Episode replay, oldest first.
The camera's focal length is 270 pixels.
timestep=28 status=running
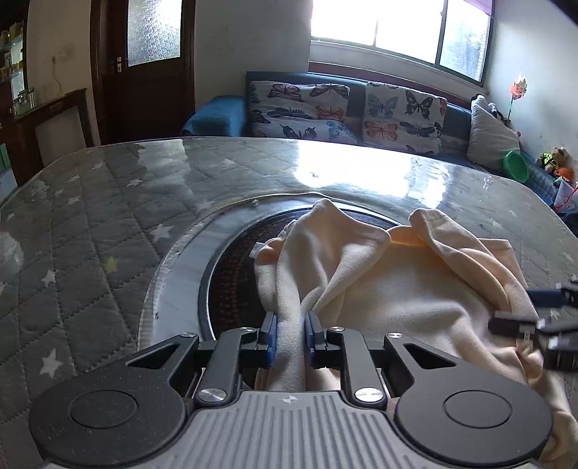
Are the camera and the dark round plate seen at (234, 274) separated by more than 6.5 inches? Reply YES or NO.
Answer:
YES
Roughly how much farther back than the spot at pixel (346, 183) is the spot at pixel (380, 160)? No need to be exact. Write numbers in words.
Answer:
three inches
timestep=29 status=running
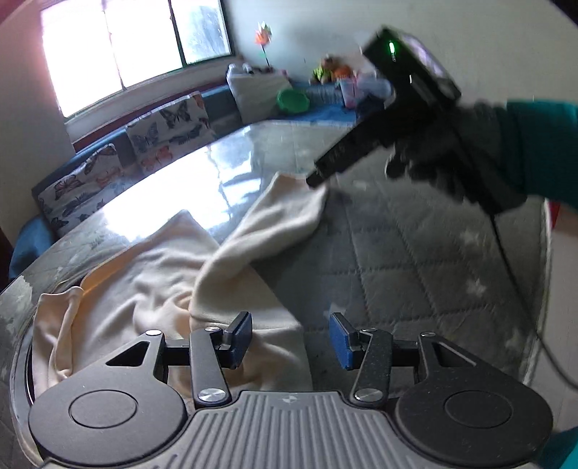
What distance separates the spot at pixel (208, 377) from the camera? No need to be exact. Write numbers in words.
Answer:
three inches
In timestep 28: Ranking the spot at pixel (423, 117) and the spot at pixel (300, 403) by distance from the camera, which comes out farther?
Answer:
the spot at pixel (423, 117)
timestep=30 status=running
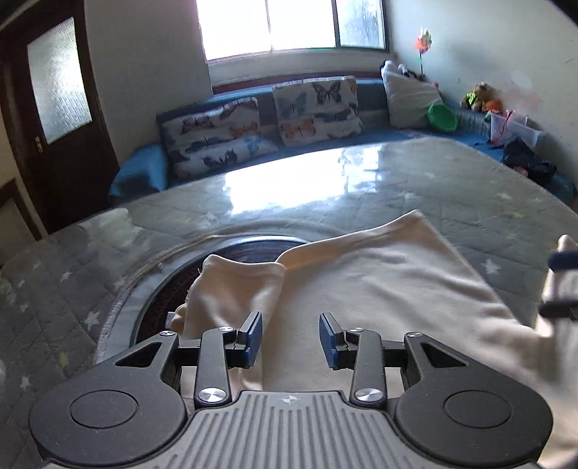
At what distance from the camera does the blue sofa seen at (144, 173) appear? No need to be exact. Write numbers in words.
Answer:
forty inches
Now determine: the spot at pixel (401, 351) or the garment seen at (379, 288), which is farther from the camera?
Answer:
the garment seen at (379, 288)
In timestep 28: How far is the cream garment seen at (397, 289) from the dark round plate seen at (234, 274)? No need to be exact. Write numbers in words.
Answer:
five inches
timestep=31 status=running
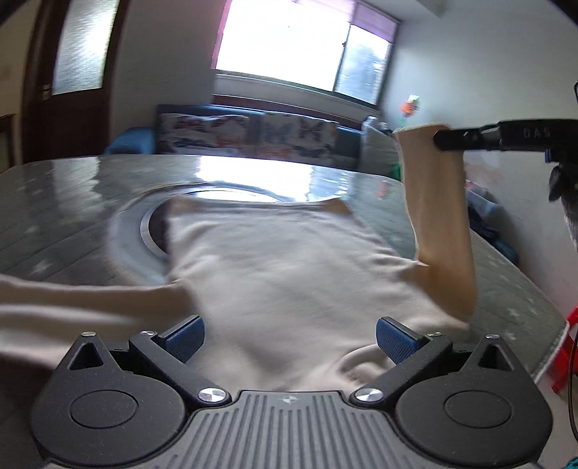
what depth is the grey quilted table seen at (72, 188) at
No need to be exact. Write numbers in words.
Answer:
thirteen inches
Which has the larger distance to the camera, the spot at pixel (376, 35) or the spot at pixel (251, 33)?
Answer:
the spot at pixel (376, 35)
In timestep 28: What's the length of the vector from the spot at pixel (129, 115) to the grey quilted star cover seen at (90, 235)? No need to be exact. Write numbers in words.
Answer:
eighty-five inches
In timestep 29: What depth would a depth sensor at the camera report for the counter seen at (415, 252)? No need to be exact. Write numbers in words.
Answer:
nine inches
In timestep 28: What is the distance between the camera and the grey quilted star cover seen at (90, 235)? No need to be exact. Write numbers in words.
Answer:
nine inches
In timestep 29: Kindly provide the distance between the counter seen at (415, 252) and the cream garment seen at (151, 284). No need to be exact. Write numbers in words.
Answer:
eleven inches
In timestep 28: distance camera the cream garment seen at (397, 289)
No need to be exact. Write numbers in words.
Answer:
eight inches
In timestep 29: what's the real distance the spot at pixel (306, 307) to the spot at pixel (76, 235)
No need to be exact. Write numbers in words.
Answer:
twenty inches
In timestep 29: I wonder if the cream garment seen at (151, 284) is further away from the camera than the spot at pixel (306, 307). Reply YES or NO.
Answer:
YES
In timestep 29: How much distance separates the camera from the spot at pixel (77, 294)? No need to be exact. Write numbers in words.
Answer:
ten inches
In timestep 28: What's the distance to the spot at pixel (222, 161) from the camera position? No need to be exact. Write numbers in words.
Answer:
fifteen inches
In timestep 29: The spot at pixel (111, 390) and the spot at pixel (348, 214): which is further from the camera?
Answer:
the spot at pixel (348, 214)
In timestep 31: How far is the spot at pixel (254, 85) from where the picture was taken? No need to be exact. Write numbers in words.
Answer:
eighty-eight inches
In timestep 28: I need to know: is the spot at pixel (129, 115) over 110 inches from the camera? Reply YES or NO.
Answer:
NO
